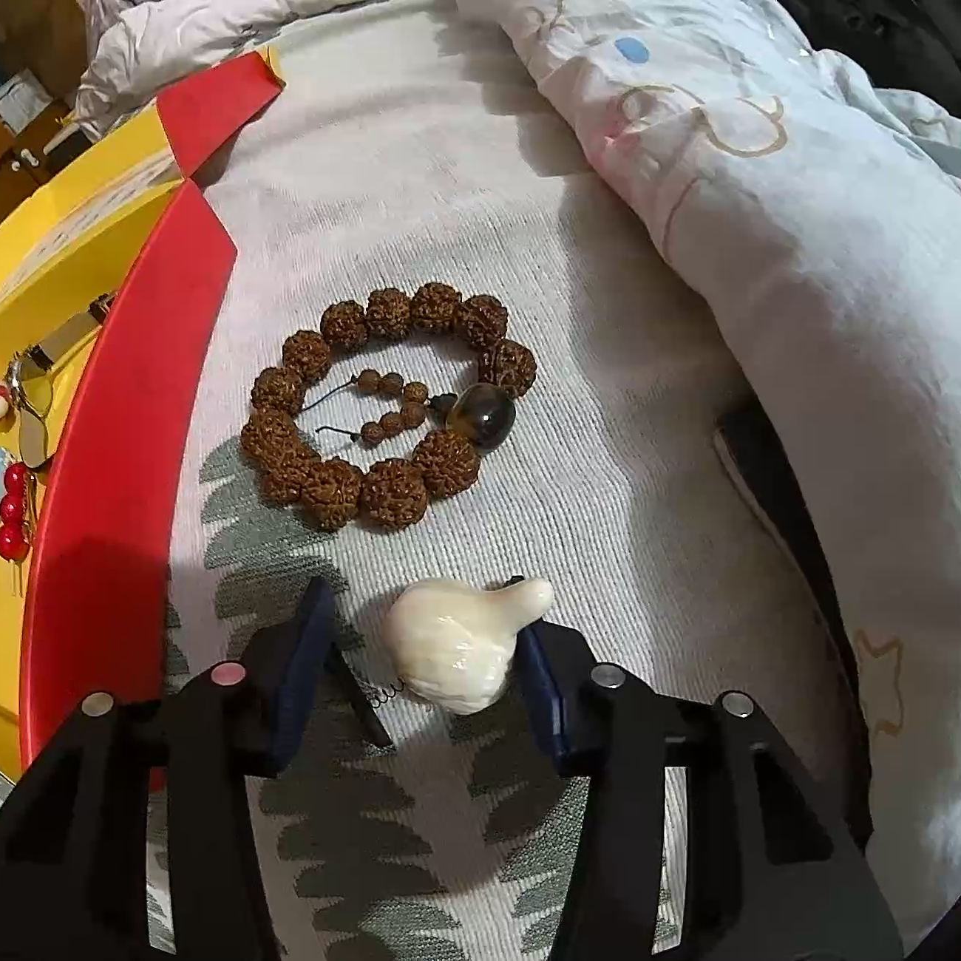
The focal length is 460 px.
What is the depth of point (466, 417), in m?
0.134
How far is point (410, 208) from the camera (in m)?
0.184
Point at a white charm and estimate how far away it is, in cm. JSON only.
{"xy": [459, 643], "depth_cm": 8.9}
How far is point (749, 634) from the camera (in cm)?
10.6
